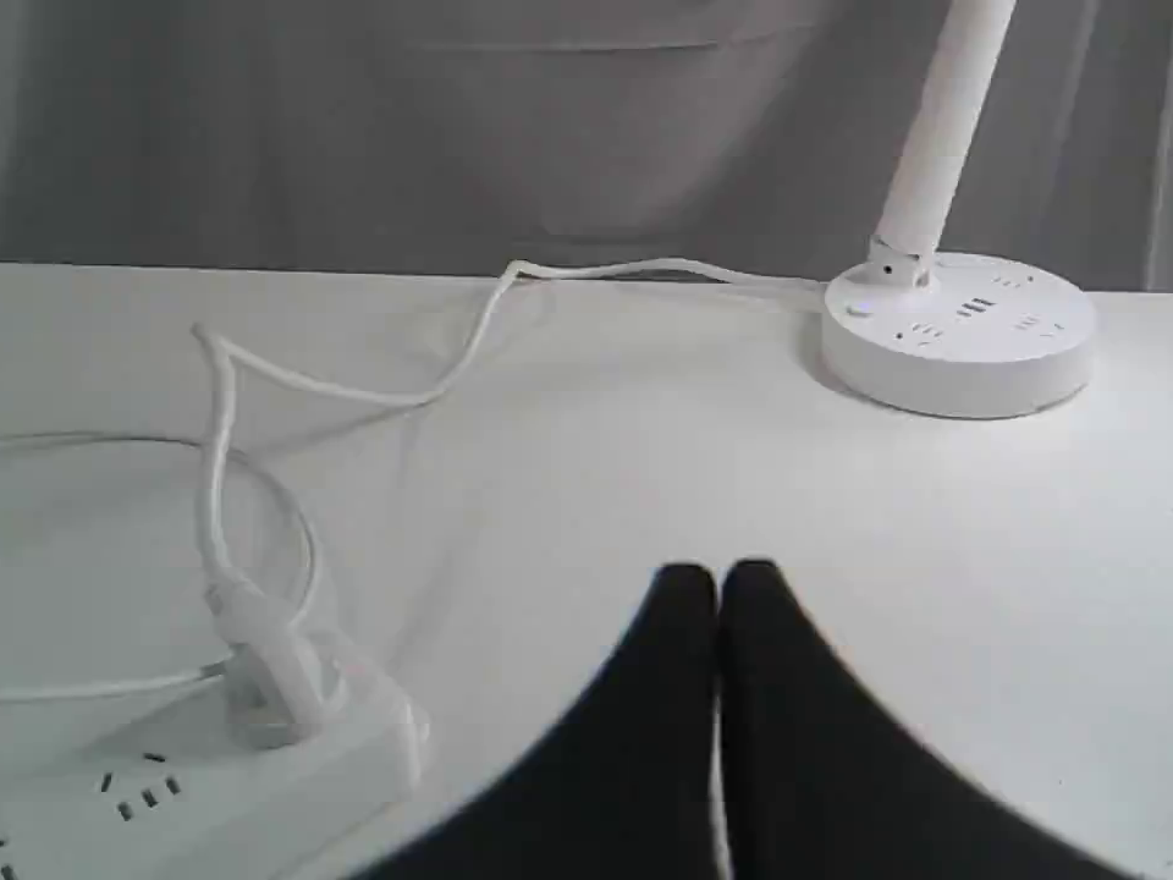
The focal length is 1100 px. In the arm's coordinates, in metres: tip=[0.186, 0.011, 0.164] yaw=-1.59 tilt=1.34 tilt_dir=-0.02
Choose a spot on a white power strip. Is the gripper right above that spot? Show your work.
White power strip: at (179, 782)
Where the gripper would land: below the image
Offset right in the image ~ -0.148 m
Offset up in the image ~ 0.113 m
Image right, in the arm's axes = (cos(yaw), sin(yaw)) = (cos(-1.59), sin(-1.59)) = (-0.019, -1.000)
Image up, in the arm's axes = (-sin(yaw), cos(yaw)) = (1.000, -0.019)
Move = offset right * image right + offset up * image up = -0.148 * (-0.019, -1.000) + 0.113 * (1.000, -0.019) = (0.116, 0.146) m
Target = tip + move = (0.186, 0.011) + (0.116, 0.146) = (0.302, 0.157) m
Length of the move = sqrt(0.116**2 + 0.146**2) = 0.186 m
Lined up (within 0.02 m)? 0.186 >= 0.02, so no
